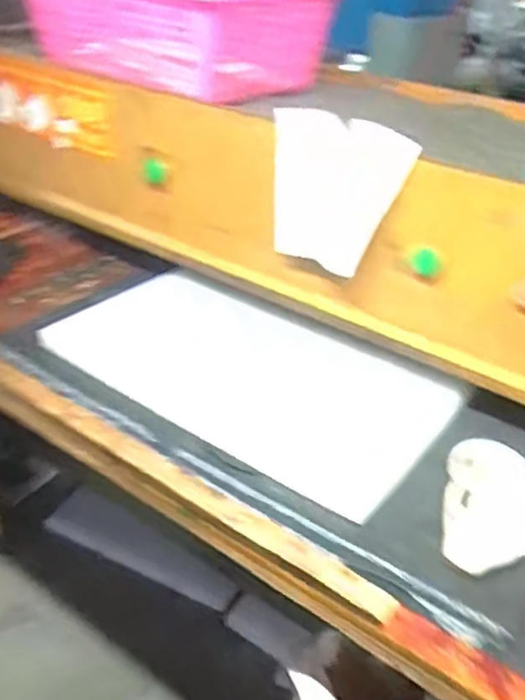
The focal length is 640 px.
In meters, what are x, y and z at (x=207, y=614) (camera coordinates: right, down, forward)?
(-0.146, 0.704, 1.650)

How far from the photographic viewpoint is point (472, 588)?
27.69 inches

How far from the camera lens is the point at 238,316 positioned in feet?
4.200

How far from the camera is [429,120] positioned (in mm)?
1252

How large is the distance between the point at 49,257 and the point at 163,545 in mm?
880

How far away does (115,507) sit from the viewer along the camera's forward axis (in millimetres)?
1847

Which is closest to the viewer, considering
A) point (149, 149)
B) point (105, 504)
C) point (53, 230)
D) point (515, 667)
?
point (515, 667)

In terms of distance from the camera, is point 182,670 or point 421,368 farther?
point 182,670

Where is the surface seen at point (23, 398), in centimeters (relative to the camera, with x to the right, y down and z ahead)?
(-35.7, 7.4, 94.8)

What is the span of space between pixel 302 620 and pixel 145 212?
1012 mm

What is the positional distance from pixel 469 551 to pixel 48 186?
108.5cm

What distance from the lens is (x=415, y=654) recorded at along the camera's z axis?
642mm

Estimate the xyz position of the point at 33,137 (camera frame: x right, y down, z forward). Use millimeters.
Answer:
(-430, -395, 1226)

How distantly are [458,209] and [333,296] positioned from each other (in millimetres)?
254

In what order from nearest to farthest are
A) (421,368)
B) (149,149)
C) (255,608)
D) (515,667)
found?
(515,667) → (421,368) → (149,149) → (255,608)

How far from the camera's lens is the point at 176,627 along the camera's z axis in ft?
5.435

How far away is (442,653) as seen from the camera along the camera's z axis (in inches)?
25.08

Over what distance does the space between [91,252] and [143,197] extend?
0.166m

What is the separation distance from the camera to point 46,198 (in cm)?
137.5

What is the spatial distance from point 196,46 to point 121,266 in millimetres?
453

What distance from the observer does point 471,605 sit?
688 mm

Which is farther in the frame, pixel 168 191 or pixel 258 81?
pixel 168 191
